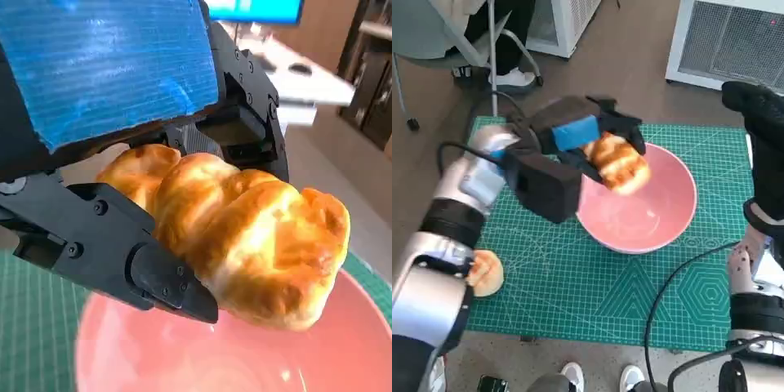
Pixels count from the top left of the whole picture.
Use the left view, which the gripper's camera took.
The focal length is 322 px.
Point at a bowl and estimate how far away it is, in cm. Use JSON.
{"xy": [309, 359], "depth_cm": 24.5}
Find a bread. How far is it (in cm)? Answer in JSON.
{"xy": [251, 237], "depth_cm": 10.4}
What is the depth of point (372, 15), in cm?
274.4
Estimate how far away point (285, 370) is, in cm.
24.9
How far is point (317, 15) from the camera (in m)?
2.843
